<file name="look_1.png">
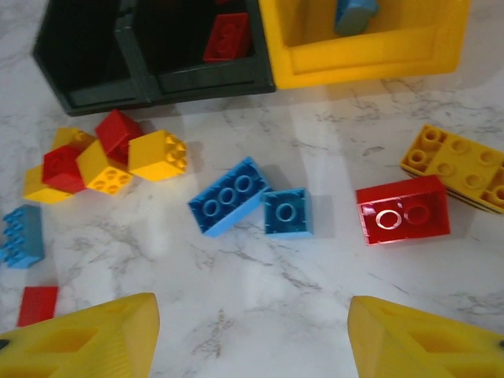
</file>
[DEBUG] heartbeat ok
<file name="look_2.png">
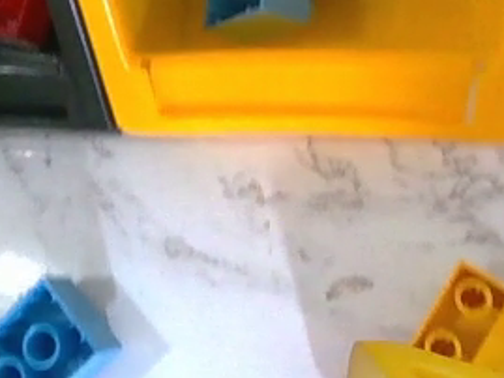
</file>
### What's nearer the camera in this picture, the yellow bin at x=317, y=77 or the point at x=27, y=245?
yellow bin at x=317, y=77

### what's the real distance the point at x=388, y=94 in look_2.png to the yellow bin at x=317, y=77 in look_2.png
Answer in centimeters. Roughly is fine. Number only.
2

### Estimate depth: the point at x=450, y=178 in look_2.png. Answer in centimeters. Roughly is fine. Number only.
24

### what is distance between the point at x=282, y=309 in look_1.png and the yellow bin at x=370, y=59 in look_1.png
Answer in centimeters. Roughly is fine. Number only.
18

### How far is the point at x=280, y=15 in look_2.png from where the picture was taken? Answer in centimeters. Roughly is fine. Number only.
22

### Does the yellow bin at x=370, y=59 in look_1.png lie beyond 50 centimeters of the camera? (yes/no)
No

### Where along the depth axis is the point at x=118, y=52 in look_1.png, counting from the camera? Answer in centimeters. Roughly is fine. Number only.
37

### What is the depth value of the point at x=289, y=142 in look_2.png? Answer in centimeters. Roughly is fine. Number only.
25

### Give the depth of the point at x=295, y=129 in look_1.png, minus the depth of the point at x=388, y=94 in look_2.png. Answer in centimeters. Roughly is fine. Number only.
5

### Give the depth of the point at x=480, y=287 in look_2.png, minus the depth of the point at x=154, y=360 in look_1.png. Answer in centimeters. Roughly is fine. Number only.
-4

